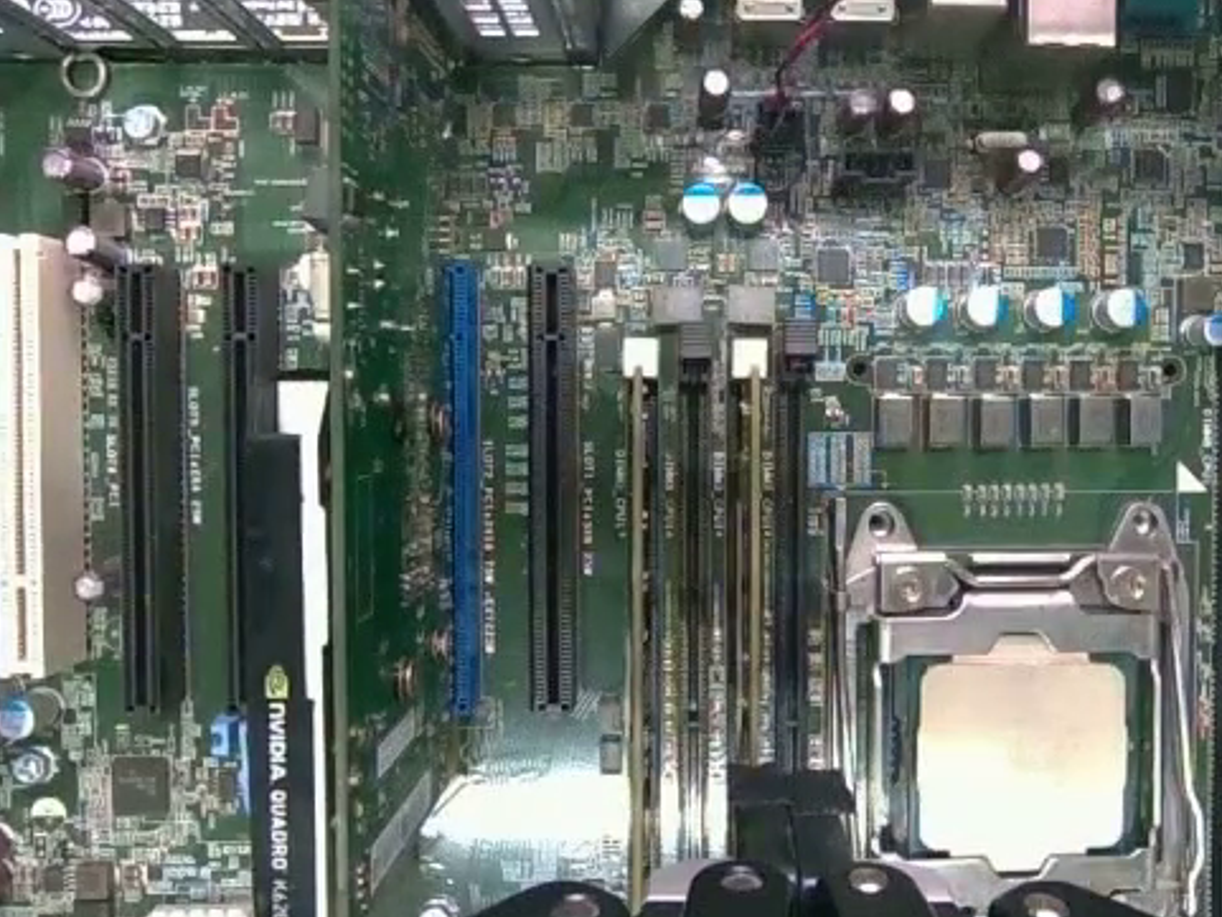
Input: Would the robot find the processor socket too wide for its fingers, which open to 1 inch?
Output: Yes
Input: which direction does the motherboard at (979,232) have to move sideways to be centered in the pic?
Output: Left
Input: In camera-relative terms, what left/right, up/down and forward/back movement carries the motherboard at (979,232) to the position of the processor socket at (1014,740)?
Output: 0.2 inches to the right; 4.1 inches down; 0.2 inches back
